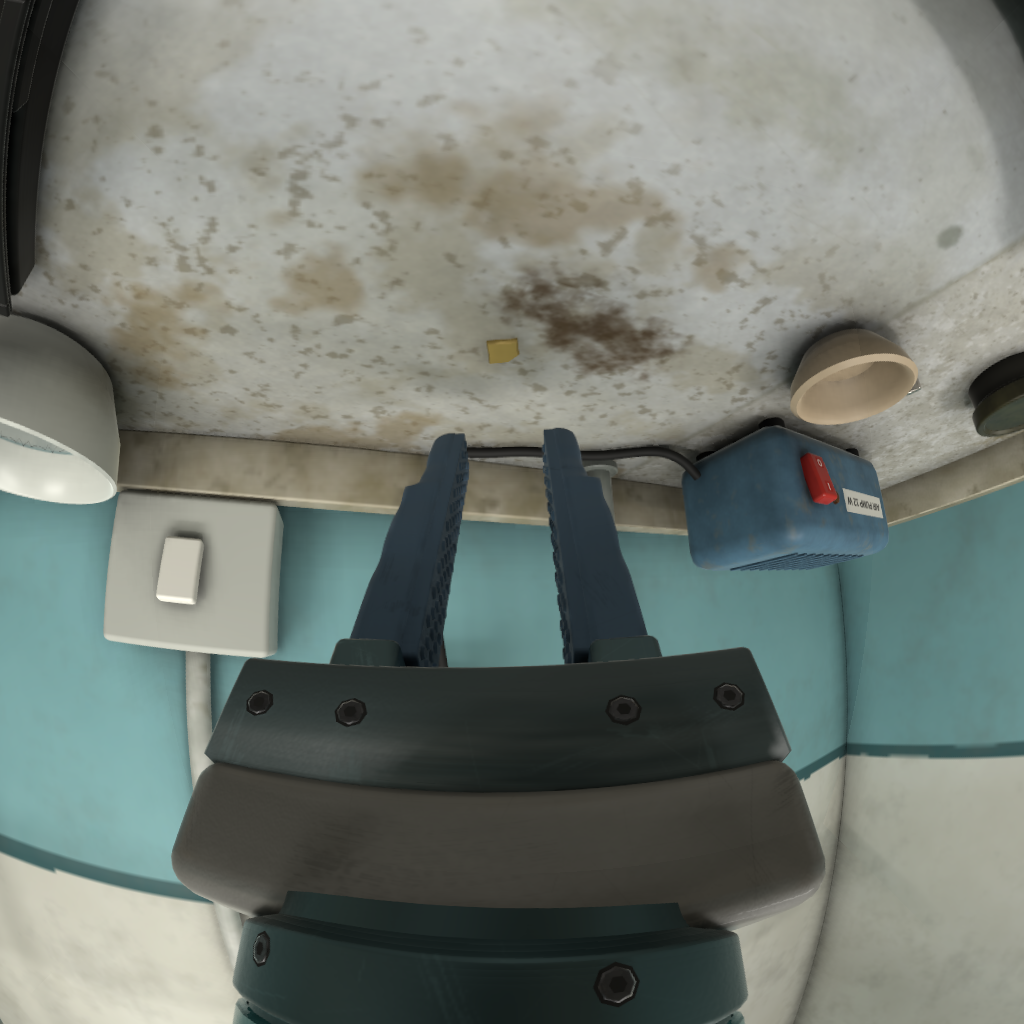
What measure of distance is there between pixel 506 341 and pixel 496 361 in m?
0.01

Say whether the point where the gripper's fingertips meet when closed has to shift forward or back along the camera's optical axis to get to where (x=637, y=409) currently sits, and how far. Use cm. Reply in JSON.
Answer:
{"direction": "forward", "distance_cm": 5.2}

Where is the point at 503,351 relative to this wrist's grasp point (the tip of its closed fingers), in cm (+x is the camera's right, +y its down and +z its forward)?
(-0.1, -3.9, 0.1)

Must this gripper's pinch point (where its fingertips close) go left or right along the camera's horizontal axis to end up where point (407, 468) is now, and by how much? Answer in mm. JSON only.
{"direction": "left", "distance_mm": 58}

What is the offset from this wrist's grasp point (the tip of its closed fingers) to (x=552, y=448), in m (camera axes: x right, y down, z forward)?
(0.015, 0.002, -0.020)

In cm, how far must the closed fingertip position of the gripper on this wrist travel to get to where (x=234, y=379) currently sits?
12.6

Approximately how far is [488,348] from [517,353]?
0.01 meters

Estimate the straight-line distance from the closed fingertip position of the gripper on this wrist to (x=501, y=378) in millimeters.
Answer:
42

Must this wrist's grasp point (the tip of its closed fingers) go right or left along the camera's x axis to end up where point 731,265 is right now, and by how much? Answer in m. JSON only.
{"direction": "right", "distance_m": 0.072}

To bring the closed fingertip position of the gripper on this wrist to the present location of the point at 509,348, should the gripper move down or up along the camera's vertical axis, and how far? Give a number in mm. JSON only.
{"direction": "up", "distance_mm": 40}

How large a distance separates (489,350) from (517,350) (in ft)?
0.04

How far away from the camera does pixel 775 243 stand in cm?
10.8

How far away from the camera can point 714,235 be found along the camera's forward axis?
4.30 inches

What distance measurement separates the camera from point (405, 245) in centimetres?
11.5

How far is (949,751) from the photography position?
287mm

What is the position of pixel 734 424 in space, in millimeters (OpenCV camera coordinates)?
(124, -49, 233)

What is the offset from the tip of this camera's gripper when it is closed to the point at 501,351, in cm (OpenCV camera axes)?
(-0.2, -3.9, 0.1)

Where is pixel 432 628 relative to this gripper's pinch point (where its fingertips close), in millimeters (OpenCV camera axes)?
(-14, 46, -75)

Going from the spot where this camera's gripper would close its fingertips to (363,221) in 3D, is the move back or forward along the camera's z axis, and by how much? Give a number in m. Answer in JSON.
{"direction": "back", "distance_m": 0.062}

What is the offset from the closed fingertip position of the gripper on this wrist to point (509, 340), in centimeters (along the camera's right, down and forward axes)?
(0.1, -4.2, -0.4)
